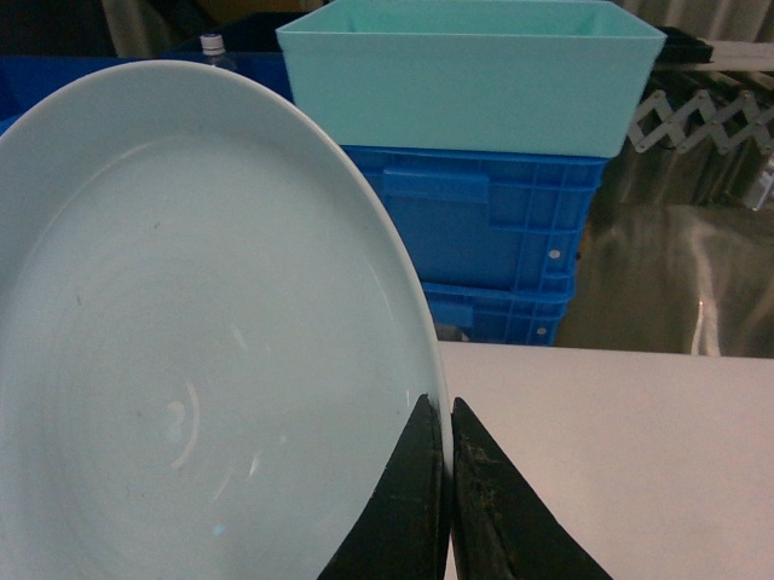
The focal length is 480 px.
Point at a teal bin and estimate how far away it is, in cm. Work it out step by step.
Pixel: (468, 75)
Endpoints: (286, 63), (645, 81)
Span in the image = √((645 − 286)² + (81 − 63)²) = 359 px
True span ≈ 31.0 cm
Depth = focal length × true span ÷ span in the image = 480 × 31.0 ÷ 359 = 41.4 cm
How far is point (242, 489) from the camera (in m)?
0.120
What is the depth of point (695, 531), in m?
0.385
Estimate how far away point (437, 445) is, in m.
0.081
